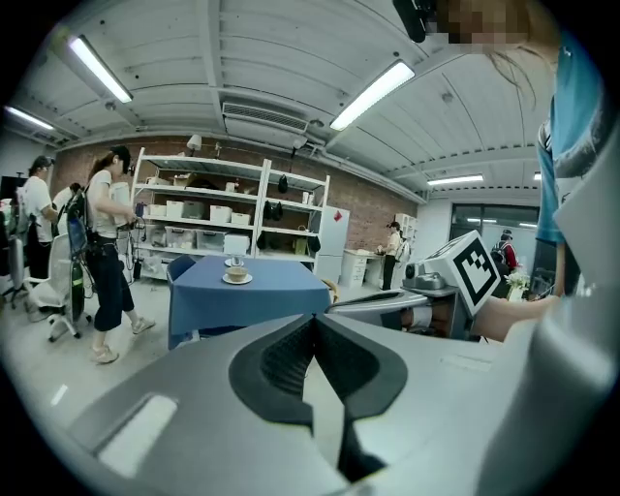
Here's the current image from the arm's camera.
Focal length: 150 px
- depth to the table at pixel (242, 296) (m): 0.604
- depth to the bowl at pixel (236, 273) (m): 0.701
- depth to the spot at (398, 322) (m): 0.116
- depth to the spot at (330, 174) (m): 2.872
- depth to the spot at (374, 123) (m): 1.712
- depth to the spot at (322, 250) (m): 2.404
